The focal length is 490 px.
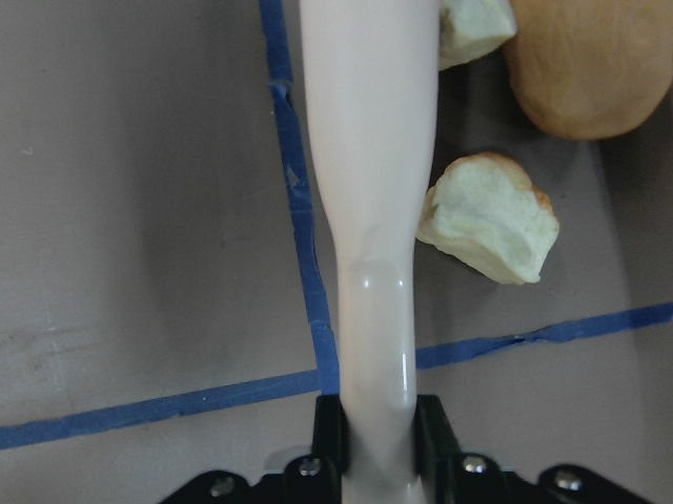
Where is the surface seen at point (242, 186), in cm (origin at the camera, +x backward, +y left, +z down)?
(-21.5, 4.3, -3.0)

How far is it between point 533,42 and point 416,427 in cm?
15.0

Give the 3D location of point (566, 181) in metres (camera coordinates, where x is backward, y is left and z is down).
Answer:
(-0.232, -0.108, -0.035)

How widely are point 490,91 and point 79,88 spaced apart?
0.181m

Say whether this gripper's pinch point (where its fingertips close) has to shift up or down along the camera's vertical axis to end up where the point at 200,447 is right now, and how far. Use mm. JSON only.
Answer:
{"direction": "down", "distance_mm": 30}

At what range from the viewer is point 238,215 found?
8.50 inches

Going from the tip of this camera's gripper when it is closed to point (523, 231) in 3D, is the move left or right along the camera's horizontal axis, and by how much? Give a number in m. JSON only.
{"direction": "right", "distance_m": 0.062}

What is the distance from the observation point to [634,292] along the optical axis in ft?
0.787

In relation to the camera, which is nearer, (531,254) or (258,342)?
(531,254)

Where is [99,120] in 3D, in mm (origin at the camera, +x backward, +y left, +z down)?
(-207, 102, -57)

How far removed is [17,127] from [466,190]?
0.188 m

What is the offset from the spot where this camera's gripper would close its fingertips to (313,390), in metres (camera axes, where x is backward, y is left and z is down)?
(-0.064, 0.024, 0.005)

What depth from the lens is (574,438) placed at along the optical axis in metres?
0.240

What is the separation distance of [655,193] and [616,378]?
3.67 inches

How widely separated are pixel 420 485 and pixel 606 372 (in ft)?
0.499

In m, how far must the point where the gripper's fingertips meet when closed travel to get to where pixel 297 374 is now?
0.070

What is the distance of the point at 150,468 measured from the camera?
0.714 feet

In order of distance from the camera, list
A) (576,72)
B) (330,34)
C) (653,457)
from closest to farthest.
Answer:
(330,34) < (576,72) < (653,457)

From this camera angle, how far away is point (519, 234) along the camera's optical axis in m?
0.196

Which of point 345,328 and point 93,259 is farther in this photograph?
point 93,259

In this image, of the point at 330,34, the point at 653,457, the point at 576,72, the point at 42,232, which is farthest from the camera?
the point at 653,457

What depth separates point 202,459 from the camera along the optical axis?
0.220 m

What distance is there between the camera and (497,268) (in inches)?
7.96

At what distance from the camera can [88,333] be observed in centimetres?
21.1

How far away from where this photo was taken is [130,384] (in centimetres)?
21.5

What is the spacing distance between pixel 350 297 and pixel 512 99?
0.142 meters

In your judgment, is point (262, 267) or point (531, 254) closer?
point (531, 254)
